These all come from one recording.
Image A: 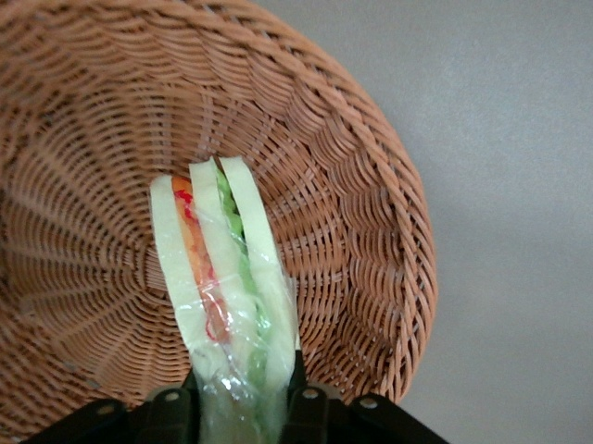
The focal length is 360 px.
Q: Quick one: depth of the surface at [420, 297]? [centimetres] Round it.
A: 18
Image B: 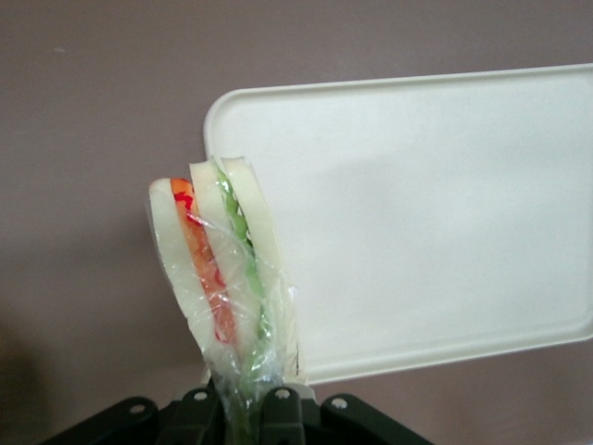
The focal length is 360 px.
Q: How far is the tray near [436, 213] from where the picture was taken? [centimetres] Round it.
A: 34
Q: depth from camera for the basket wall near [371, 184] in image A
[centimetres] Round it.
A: 17
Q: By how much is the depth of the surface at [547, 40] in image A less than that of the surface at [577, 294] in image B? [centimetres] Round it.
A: 18
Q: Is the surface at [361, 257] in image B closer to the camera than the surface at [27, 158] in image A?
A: no
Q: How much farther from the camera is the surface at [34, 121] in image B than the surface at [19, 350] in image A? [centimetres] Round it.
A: 5
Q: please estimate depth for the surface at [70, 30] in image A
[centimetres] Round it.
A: 16
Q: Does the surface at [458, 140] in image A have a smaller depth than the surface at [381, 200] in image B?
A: yes
